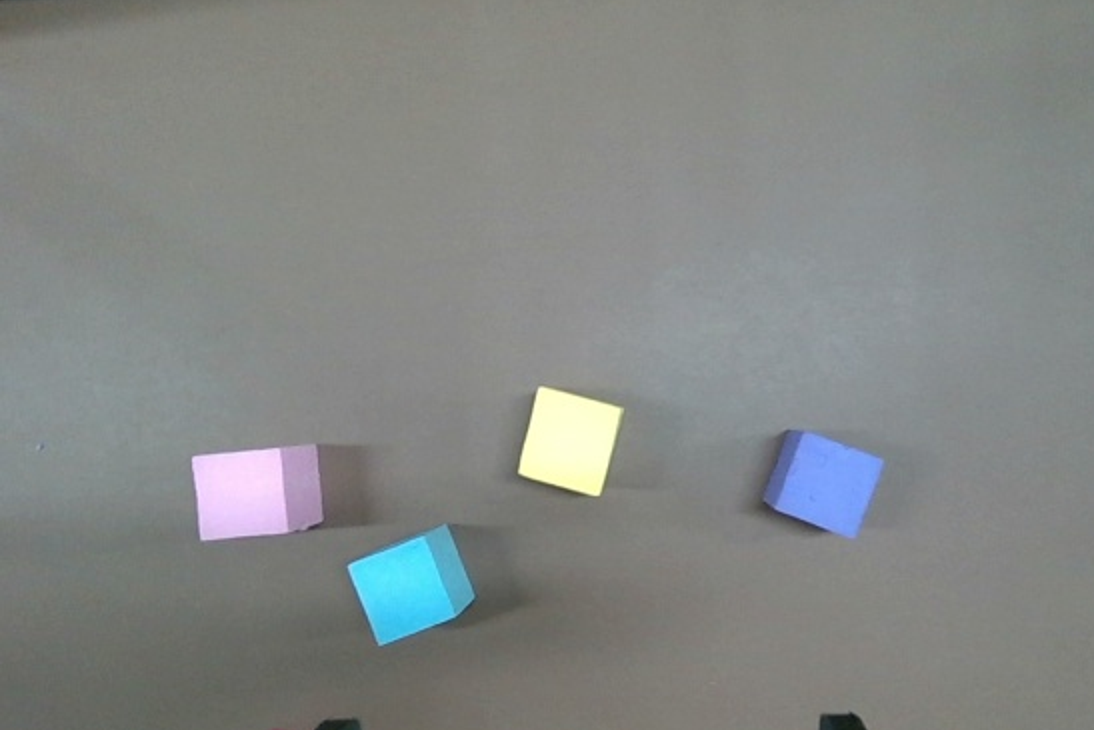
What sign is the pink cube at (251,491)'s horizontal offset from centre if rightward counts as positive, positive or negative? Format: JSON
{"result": "negative"}

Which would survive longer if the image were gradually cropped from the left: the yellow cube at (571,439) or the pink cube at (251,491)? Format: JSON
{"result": "the yellow cube"}

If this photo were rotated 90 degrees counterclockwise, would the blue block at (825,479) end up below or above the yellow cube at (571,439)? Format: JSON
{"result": "above"}

